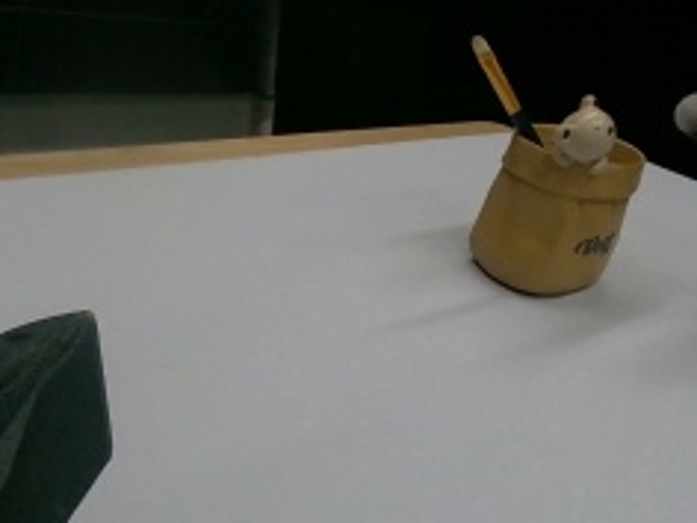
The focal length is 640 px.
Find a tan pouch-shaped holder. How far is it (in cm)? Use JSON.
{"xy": [547, 228], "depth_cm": 33.5}
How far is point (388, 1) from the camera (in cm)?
139.6
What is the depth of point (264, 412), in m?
0.243
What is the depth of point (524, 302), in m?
0.351
